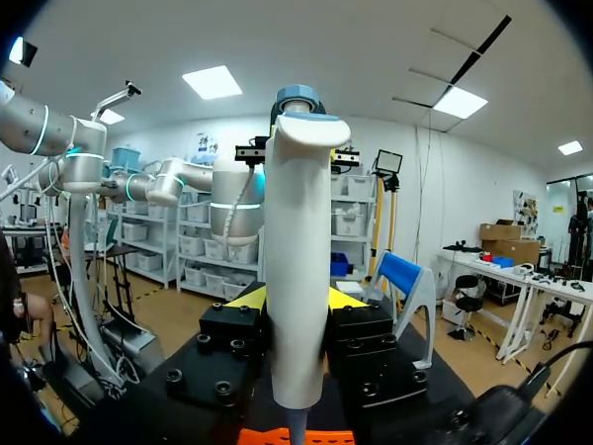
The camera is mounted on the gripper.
How far is the point at [406, 152] from the point at [184, 262]? [meters] 3.50
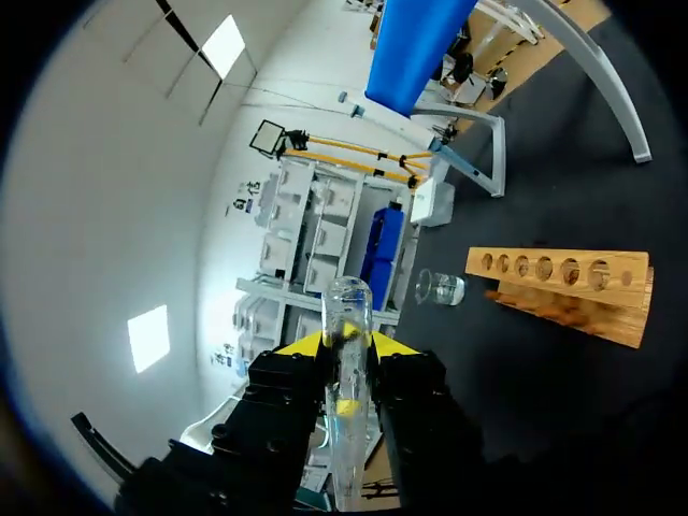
How far is the point at [306, 113] from the point at [251, 206]? [meters] 1.27
